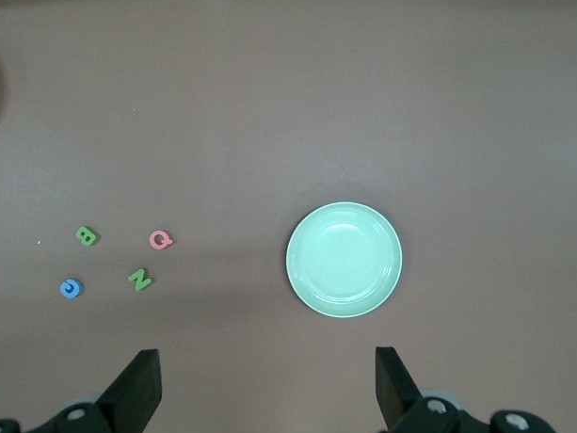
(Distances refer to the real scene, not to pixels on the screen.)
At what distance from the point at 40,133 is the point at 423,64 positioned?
0.663 metres

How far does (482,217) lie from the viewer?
640 mm

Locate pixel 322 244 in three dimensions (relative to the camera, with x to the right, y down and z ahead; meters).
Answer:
(0.059, 0.048, 0.631)

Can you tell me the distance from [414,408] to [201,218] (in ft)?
1.837

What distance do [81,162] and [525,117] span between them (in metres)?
0.774

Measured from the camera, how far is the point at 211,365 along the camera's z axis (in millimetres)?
640

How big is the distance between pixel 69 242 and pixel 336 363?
20.19 inches

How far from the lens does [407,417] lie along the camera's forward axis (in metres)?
0.101

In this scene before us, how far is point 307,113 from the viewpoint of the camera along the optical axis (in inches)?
24.61

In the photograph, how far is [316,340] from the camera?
64.2 centimetres

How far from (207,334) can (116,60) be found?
0.493m

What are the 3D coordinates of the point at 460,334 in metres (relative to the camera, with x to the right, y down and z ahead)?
(0.311, 0.213, 0.647)

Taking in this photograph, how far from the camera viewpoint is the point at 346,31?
0.620 m

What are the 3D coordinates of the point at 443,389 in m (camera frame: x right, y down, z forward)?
(0.282, 0.314, 0.650)

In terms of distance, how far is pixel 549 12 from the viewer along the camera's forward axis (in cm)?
62.6

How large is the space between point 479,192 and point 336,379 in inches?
16.51

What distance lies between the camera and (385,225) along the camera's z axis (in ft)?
2.028

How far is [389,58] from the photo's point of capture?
2.045ft
